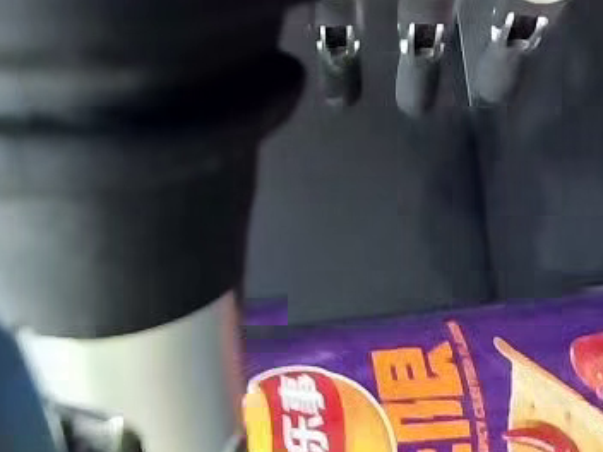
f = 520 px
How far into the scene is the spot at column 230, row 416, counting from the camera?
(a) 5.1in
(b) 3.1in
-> b
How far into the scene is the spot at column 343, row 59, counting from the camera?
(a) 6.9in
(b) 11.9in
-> a
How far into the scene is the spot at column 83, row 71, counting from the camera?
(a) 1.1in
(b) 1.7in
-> b
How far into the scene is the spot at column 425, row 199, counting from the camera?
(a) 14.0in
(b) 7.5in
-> a
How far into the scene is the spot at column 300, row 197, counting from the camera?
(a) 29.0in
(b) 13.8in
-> b
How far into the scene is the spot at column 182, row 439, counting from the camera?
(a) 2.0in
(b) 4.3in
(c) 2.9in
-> c
